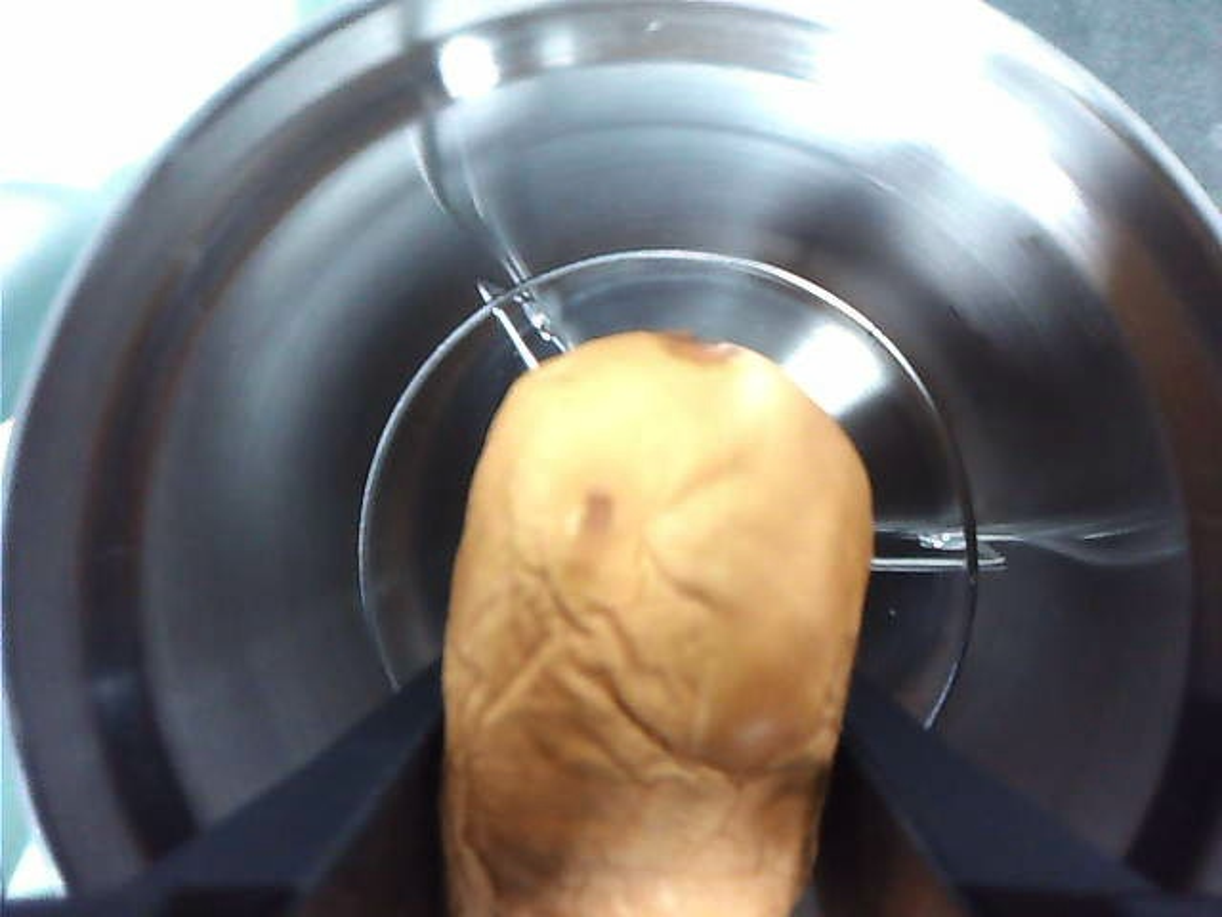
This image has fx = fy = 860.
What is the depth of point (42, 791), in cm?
10.7
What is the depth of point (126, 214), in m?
0.133
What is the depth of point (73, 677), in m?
0.115
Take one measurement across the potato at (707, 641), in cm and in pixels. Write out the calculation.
Physical size ~ 4.3 cm
Edges: (449, 613), (853, 658)
Size in pixels = sqrt((853 - 449)**2 + (658 - 613)**2) = 406 px
